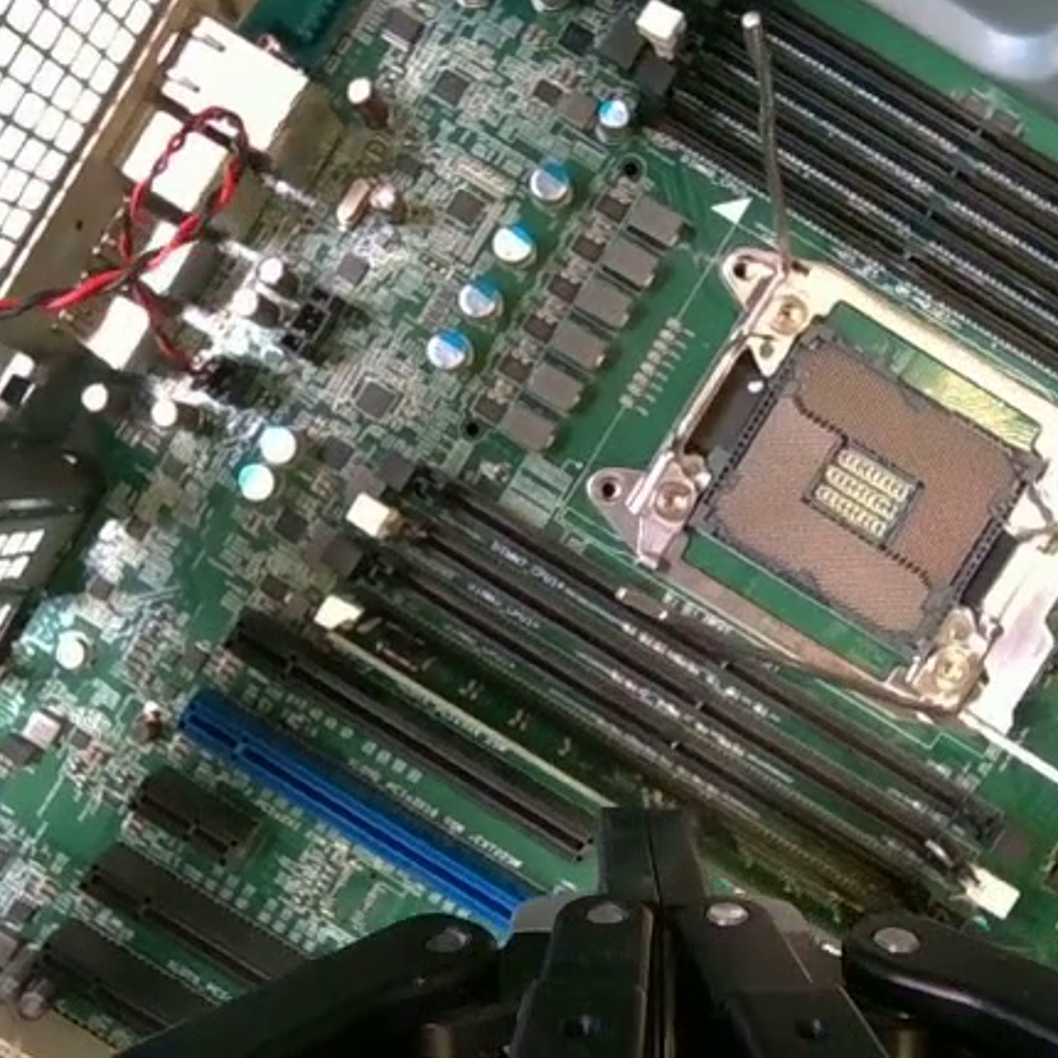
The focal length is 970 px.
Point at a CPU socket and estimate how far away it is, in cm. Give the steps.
Pixel: (850, 471)
Edges: (772, 646), (963, 339)
Size in the image = √((963 - 772)² + (646 - 339)²) = 362 px
True size ≈ 7.9 cm
Distance = focal length · true size / size in the image = 970 · 7.9 / 362 = 21.2 cm
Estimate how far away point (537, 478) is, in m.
0.213
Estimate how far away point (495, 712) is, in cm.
21.0
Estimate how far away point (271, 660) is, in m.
0.204
